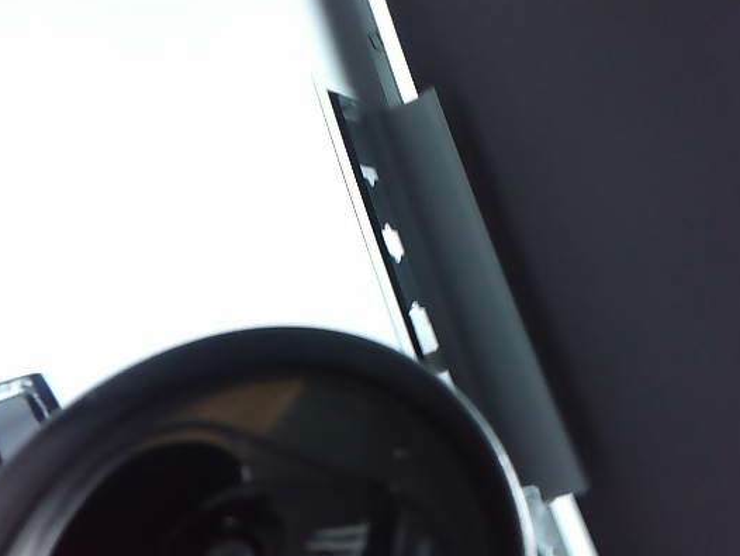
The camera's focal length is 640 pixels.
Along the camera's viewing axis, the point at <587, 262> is 0.515 metres out.
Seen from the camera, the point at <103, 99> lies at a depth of 0.324 metres.
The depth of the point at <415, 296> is 0.509 metres.
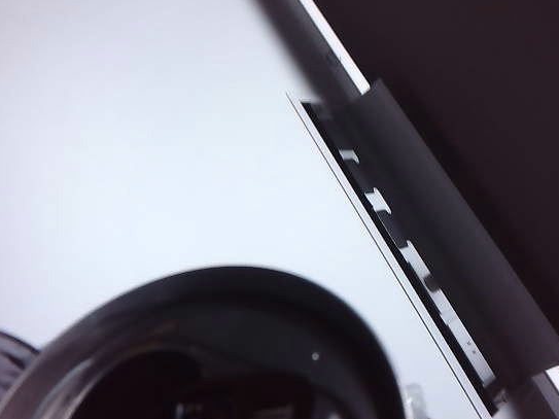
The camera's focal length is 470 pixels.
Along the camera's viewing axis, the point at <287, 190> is 0.425 metres out.
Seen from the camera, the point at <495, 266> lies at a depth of 0.472 metres.
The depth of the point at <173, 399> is 0.066 metres.
